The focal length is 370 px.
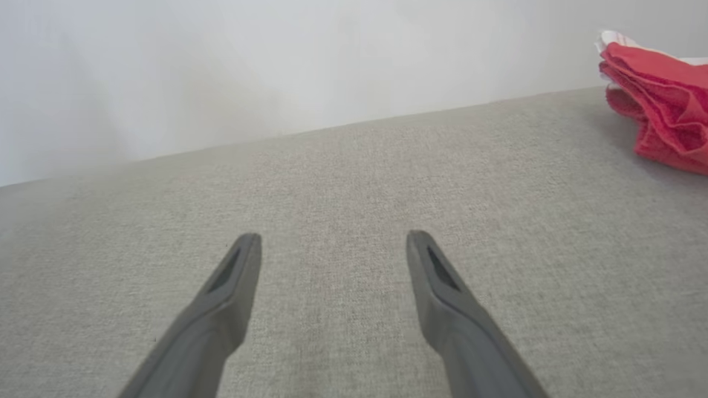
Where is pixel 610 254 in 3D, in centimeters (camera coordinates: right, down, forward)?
(12.9, 2.8, 18.0)

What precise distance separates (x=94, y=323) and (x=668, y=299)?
28.5cm

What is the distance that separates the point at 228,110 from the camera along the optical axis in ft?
1.845

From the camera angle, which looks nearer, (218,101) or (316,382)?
(316,382)

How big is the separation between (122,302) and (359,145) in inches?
8.71

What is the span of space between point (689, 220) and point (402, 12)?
41.9 cm

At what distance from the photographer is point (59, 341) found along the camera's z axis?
0.181m

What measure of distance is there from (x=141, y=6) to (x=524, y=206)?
1.778 feet

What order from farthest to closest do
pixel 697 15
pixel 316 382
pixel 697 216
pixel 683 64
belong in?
pixel 697 15
pixel 683 64
pixel 697 216
pixel 316 382

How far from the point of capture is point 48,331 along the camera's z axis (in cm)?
18.7

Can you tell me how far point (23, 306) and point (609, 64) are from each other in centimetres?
43.5

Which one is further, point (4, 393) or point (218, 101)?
point (218, 101)

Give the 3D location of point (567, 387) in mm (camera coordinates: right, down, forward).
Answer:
(81, 71, 130)

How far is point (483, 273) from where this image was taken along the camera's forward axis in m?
0.180

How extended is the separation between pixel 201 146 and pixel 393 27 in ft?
1.121

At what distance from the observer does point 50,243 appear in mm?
262

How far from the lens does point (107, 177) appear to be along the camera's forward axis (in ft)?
1.214

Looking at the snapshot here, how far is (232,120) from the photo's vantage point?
0.569 m

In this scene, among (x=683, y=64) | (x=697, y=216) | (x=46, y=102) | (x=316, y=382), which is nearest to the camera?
(x=316, y=382)

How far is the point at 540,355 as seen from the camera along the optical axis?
0.142 m

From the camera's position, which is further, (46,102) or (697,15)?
(46,102)

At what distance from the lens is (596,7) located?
496mm

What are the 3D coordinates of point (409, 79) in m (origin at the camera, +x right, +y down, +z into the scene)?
(0.081, -0.172, 0.542)
